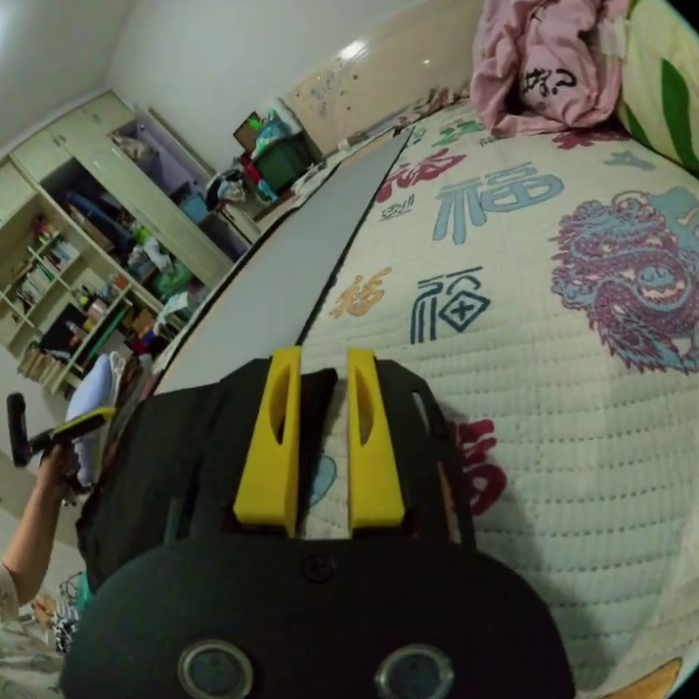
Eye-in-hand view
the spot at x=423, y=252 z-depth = 0.275 m
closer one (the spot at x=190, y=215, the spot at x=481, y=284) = The spot at x=481, y=284
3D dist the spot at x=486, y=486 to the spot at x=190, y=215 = 3.412 m
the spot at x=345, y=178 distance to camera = 0.908 m
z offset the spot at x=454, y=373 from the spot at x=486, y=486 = 0.053 m
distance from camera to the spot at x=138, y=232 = 2.142 m
